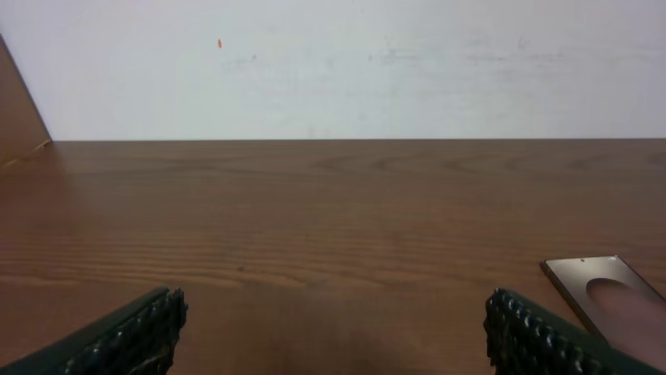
- How far back from the lens is point (428, 273) (centimeters)? Format: JSON
- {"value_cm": 32.6}
- How far back from the lens is point (332, 291) (centimeters)? Format: JSON
- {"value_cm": 30.8}
- How far back from the lens is point (207, 127) (centimeters)? Format: JSON
- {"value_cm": 61.0}
- How far back from the lens is point (77, 276) (centimeters)? Format: JSON
- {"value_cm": 32.9}
